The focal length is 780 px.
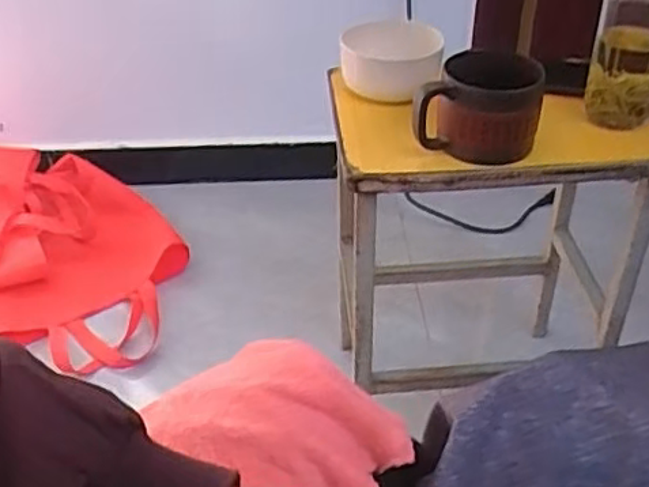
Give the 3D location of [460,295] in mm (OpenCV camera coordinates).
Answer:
(207, 80, 1174)

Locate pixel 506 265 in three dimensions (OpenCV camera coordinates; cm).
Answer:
(25.8, 3.2, 109.0)

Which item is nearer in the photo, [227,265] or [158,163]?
[227,265]

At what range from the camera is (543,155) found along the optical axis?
78.9cm

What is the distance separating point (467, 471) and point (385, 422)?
0.416ft

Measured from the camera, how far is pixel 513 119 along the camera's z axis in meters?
0.703

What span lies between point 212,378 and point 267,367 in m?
0.041

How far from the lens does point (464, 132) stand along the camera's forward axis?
0.732m

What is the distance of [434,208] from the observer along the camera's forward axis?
4.549 feet

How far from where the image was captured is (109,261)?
135.5 centimetres

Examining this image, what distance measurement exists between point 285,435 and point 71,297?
895mm

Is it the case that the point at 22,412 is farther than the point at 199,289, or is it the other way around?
the point at 199,289

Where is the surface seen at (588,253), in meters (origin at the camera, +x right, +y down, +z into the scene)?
(0.434, 0.017, 1.264)

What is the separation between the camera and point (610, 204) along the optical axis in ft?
3.959

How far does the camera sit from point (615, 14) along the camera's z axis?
0.748 meters

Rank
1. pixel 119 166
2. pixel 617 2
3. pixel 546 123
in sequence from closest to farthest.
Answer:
1. pixel 617 2
2. pixel 546 123
3. pixel 119 166

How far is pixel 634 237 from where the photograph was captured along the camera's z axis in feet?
2.630

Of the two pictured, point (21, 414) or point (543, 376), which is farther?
point (543, 376)

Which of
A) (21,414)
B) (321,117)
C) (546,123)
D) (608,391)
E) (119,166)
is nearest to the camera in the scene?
(21,414)

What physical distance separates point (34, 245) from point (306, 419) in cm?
97.0

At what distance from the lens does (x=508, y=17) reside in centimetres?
143.2

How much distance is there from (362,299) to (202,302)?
546mm

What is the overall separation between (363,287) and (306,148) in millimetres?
725
